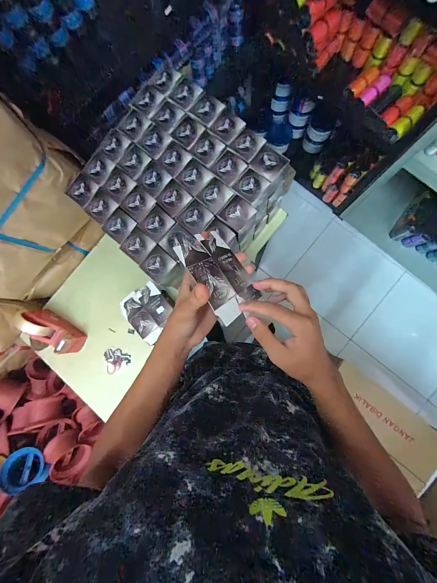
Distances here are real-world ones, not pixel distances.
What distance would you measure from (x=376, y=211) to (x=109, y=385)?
150.3cm

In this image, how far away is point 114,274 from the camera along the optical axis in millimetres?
677

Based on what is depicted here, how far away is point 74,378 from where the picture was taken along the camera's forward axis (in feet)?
2.213

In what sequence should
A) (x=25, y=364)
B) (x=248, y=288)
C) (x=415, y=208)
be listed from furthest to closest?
(x=415, y=208), (x=25, y=364), (x=248, y=288)

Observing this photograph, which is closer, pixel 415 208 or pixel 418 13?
pixel 418 13

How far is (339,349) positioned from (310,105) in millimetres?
1335

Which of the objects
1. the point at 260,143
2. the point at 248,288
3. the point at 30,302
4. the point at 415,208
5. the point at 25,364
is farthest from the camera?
the point at 415,208

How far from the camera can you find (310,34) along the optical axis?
74.5 cm

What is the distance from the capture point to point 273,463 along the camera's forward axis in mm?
222

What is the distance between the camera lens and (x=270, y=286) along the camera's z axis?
323 mm

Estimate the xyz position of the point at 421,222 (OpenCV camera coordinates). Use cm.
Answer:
(102.3, -35.1, 116.7)

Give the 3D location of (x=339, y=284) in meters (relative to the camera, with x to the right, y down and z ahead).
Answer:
(0.711, -0.041, 1.354)

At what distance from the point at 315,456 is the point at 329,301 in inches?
50.58

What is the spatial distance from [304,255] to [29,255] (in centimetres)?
133.6

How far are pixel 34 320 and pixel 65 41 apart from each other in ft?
2.336

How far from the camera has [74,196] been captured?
502mm

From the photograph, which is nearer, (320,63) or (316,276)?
(320,63)

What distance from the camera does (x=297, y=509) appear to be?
0.182m

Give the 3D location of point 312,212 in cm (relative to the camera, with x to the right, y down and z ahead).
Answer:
(59.7, -50.2, 147.5)

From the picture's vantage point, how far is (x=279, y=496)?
0.191 metres

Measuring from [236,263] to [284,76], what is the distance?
1.319 meters

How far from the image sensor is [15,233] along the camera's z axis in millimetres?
477
